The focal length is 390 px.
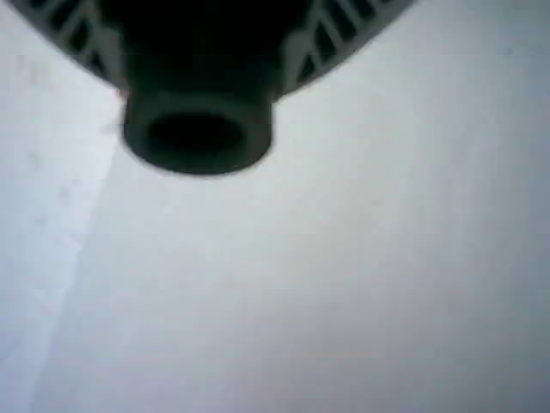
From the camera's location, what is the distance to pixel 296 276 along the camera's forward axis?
0.237 meters

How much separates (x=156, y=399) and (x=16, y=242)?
0.414 feet

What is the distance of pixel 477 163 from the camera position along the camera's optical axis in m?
0.233

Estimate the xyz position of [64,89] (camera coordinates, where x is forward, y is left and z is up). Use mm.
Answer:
(222, 116, 63)

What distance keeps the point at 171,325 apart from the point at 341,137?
152 millimetres

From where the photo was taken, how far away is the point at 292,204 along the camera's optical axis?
232 mm

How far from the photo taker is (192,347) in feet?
0.784

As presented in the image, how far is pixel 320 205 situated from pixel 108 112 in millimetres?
134

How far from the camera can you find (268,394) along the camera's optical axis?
0.799 ft

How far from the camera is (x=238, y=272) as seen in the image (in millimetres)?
235

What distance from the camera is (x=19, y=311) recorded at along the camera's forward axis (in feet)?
0.766

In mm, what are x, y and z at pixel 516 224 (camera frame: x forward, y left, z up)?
(237, -149, -14)

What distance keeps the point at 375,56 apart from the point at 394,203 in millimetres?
86

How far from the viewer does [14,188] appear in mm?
227
